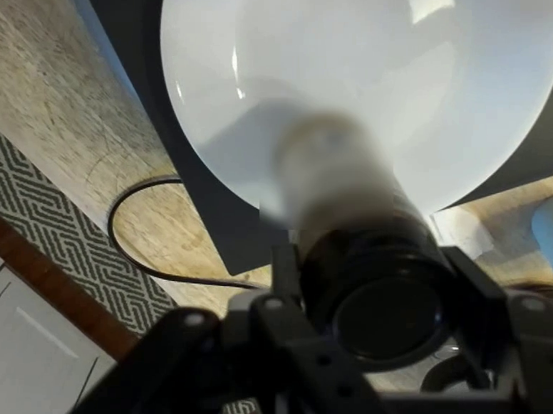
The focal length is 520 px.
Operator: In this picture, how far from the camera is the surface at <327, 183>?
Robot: About 180 millimeters
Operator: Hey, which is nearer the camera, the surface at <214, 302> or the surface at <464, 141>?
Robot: The surface at <464, 141>
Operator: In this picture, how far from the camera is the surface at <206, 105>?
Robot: About 243 millimeters
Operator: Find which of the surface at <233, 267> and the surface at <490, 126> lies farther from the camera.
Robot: The surface at <233, 267>
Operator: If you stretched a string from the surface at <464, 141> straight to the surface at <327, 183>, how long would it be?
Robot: About 103 millimeters
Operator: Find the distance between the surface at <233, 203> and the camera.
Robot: About 284 millimeters
